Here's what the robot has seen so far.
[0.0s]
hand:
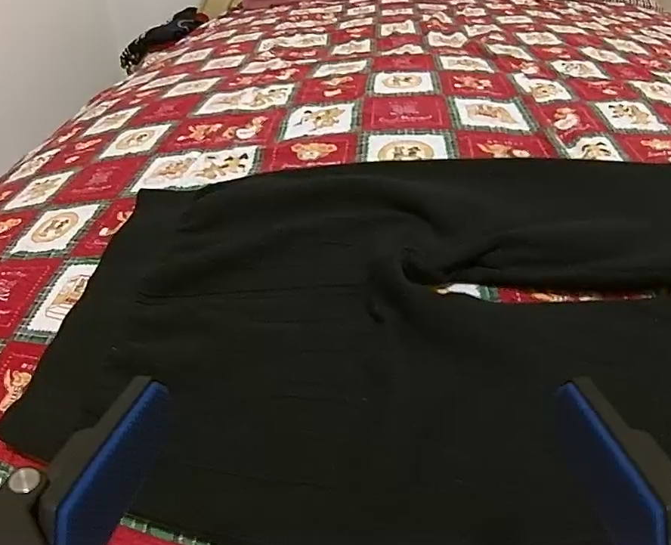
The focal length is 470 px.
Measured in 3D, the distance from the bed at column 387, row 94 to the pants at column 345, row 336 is 14.9 in.
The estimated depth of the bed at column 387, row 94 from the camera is 20.9 in.
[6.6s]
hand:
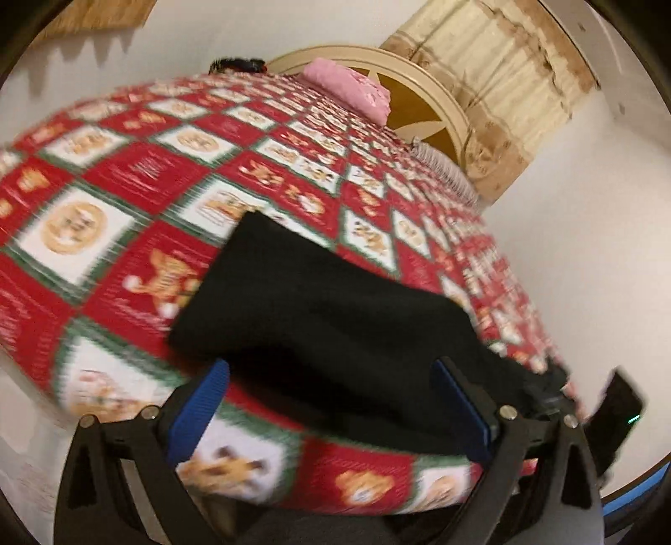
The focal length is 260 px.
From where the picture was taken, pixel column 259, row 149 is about 12.7 in away.
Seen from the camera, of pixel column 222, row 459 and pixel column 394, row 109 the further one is pixel column 394, row 109.
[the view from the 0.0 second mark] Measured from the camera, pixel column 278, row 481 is 7.7 in away.
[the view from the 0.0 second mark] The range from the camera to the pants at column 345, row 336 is 10.0 in.
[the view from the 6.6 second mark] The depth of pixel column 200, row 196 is 8.0 in.
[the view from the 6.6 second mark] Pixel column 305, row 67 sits 40.6 in from the camera.
